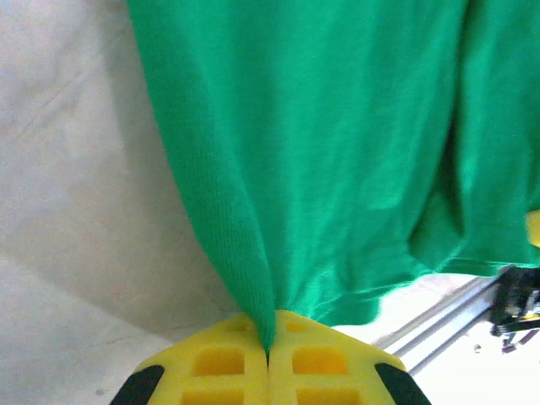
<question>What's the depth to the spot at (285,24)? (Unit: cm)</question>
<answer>about 9 cm</answer>
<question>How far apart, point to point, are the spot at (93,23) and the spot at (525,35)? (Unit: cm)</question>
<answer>about 20 cm</answer>
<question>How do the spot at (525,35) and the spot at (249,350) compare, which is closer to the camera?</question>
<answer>the spot at (249,350)</answer>
